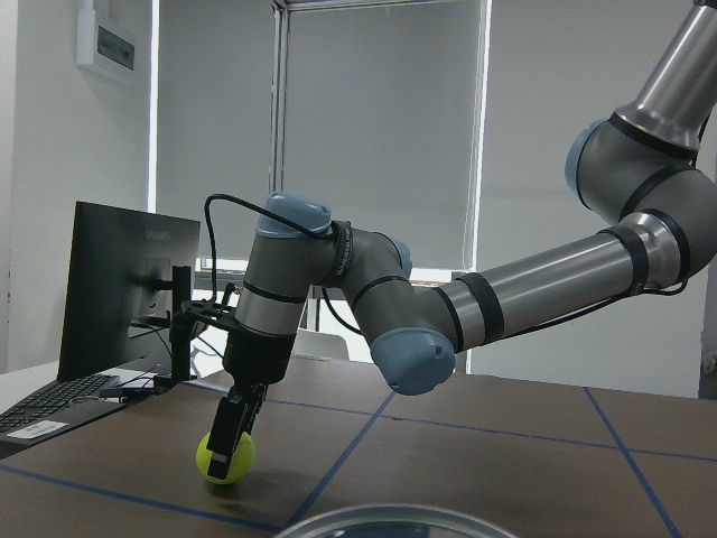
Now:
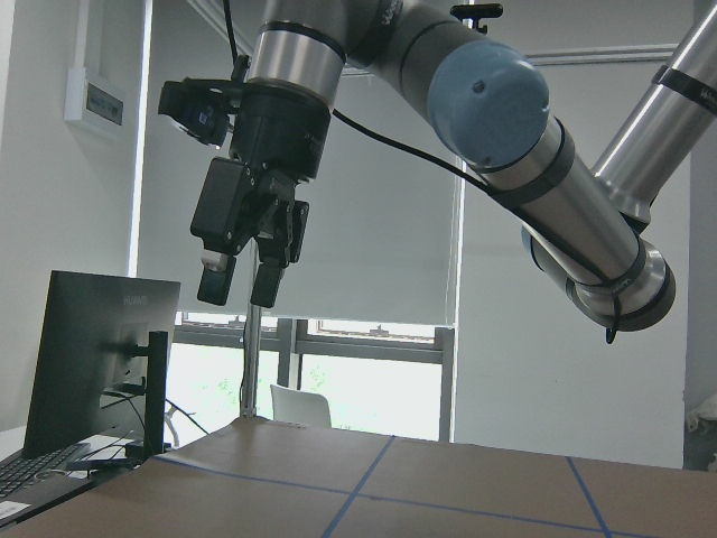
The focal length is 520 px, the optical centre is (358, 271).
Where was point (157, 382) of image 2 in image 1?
[182, 315]
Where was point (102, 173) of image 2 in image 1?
[116, 120]
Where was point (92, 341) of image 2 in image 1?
[118, 272]
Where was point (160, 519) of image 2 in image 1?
[192, 435]
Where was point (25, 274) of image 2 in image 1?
[46, 221]
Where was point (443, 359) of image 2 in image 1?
hidden
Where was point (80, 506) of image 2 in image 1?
[115, 423]
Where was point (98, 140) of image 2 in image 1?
[110, 86]
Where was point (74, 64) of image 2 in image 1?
[83, 6]
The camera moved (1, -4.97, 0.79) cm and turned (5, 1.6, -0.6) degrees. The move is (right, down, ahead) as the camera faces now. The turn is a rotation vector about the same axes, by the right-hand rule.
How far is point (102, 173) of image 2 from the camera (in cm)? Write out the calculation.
Match in image 1: (116, 120)
Lens distortion: small
Without the rotation = (116, 120) rotated by (-5, -1.6, 0.6) degrees = (105, 164)
Parallax in y = 164 - 173 = -9 px, too small to triangulate
Depth ~ 260.9 cm
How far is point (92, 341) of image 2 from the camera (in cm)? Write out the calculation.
Match in image 1: (118, 272)
Lens distortion: small
Without the rotation = (118, 272) rotated by (-5, -1.6, 0.6) degrees = (99, 315)
Parallax in y = 315 - 341 = -26 px
Pixels from centre = 315 - 271 = 44 px
Depth = (focal length * move down - pixels from centre * move ahead) / parallax = (520 * (-4.97) - 44 * 0.79) / (-26) = (-2584.4 - 34.76) / (-26) = -2619.16 / (-26) = 100.7 cm
